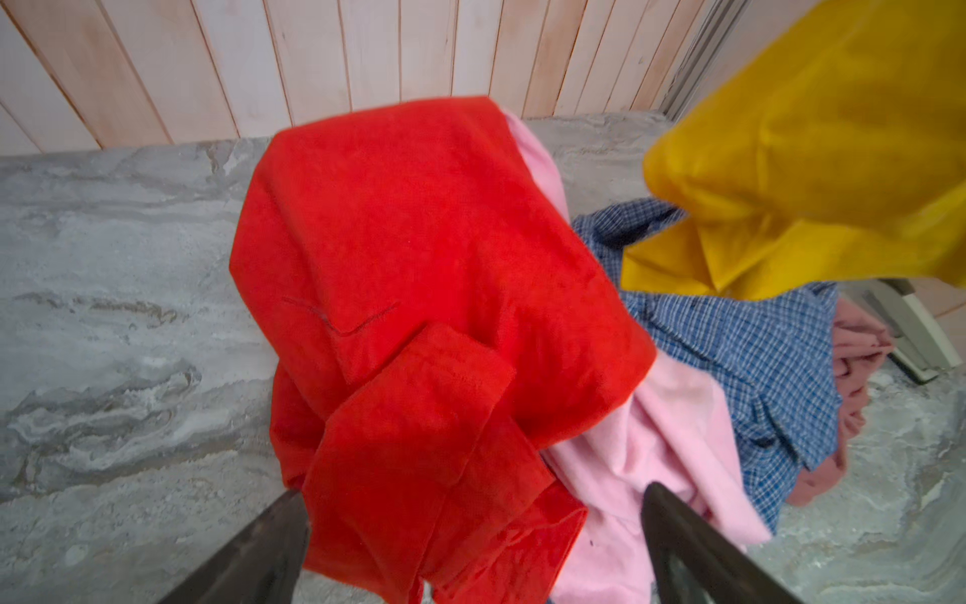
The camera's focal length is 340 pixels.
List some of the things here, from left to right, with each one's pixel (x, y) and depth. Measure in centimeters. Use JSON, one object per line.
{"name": "red cloth", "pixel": [434, 324], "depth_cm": 17.1}
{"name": "pink cloth", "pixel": [545, 173], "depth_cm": 23.7}
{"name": "pink cloth", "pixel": [674, 430], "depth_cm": 16.0}
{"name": "blue checkered shirt", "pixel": [771, 359], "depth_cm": 26.2}
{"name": "dusty rose cloth", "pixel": [861, 344], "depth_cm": 29.7}

